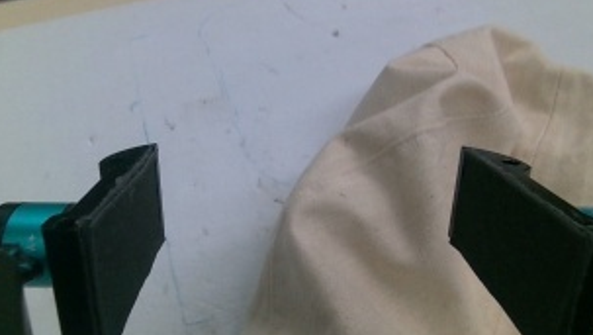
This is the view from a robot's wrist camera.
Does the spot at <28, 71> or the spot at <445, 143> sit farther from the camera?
The spot at <28, 71>
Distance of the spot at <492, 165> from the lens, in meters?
~0.091 meters
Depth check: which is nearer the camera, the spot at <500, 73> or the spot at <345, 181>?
The spot at <345, 181>
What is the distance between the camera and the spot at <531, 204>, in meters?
~0.080 meters
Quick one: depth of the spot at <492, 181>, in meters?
~0.090 meters
